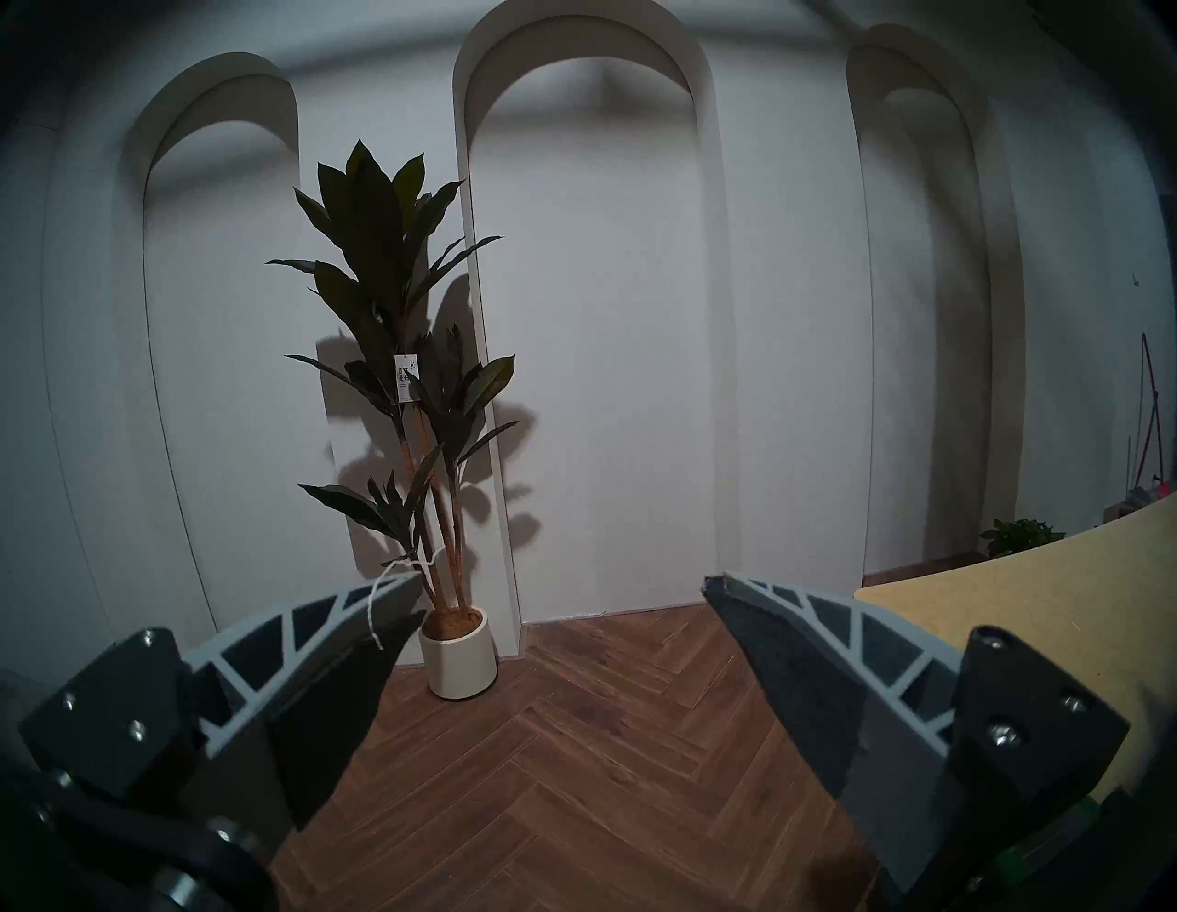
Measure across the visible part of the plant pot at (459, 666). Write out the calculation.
True size ≈ 21.6 cm
Edges: (424, 665), (494, 646)
Size in pixels = √((494 − 424)² + (665 − 646)²) = 73 px
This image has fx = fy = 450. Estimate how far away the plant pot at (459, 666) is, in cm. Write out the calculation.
Distance = focal length × true size / size in pixels = 450 × 21.6 / 73 = 133.2 cm
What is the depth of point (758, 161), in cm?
127.5
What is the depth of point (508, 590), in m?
1.492
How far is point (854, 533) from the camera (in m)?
1.538
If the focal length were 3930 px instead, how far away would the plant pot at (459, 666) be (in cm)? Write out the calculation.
Distance = focal length × true size / size in pixels = 3930 × 21.6 / 73 = 1162.8 cm
